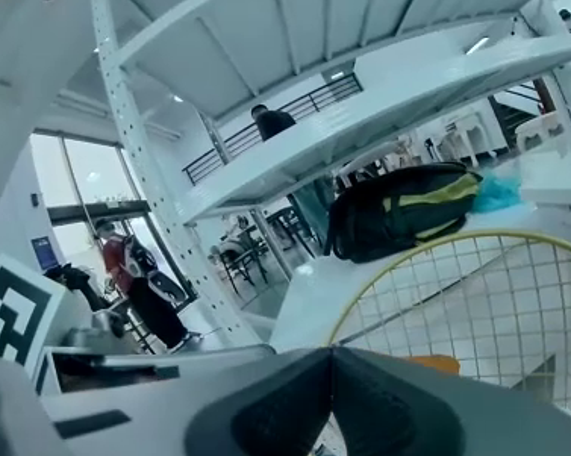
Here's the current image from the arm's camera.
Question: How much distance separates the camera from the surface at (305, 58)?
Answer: Depth: 869mm.

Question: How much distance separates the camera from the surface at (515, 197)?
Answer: Depth: 393mm.

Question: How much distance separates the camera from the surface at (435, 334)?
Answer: Depth: 331mm.

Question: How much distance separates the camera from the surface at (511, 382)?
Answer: Depth: 212mm.

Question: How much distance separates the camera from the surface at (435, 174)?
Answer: Depth: 490mm.

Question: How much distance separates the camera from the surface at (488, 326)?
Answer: Depth: 262mm.

